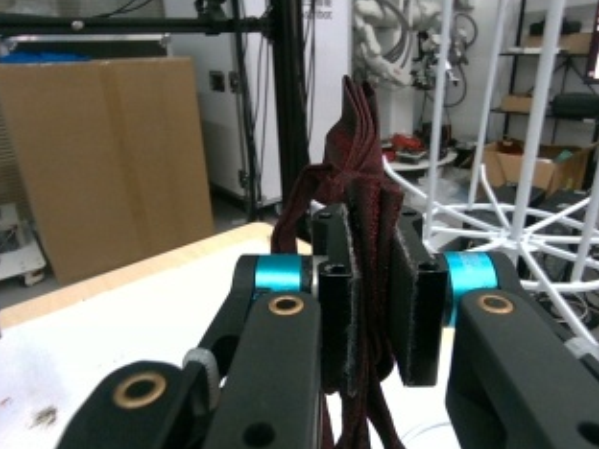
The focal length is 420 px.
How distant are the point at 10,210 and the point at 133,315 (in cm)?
203.2

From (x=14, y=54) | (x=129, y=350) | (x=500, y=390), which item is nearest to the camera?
(x=500, y=390)

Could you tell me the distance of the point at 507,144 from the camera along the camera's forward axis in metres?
2.586

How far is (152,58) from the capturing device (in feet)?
6.213

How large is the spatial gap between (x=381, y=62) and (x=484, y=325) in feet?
9.737

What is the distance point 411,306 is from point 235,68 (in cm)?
229.9

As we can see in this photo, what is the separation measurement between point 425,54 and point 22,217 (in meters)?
2.759

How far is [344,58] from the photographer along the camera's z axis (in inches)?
103.41

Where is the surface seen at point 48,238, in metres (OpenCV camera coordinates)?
(-1.018, 0.059, 1.741)

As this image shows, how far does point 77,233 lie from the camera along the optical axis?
1809 mm

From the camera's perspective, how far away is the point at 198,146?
82.91 inches

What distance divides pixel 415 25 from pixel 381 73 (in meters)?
0.554

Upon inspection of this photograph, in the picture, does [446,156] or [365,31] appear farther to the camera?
[446,156]

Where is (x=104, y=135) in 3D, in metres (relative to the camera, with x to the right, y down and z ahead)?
(-0.821, -0.378, 1.800)

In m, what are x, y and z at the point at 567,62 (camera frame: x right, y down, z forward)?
(1.759, -1.065, 2.633)

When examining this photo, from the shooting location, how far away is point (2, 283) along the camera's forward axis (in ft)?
6.053

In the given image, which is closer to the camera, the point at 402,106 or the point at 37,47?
the point at 37,47

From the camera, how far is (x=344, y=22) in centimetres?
254.8

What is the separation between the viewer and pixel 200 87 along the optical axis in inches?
96.67

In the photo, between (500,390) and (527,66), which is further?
(527,66)

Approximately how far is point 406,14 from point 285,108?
2.058 meters

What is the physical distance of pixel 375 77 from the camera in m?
2.917

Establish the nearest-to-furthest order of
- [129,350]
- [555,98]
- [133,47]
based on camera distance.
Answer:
[129,350]
[133,47]
[555,98]
